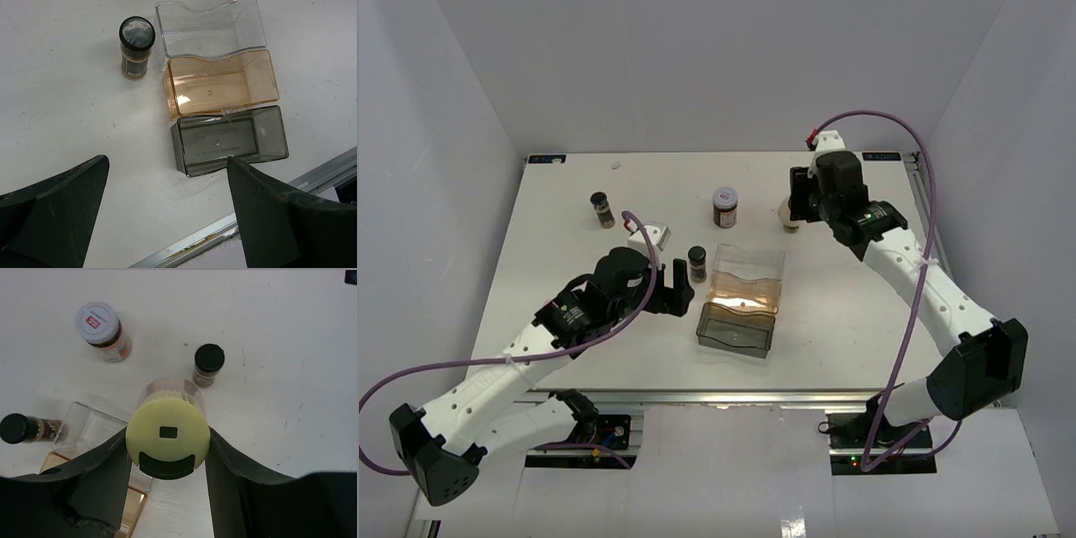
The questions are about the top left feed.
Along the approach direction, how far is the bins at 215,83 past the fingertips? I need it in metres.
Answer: 0.226 m
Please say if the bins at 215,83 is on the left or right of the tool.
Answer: Right
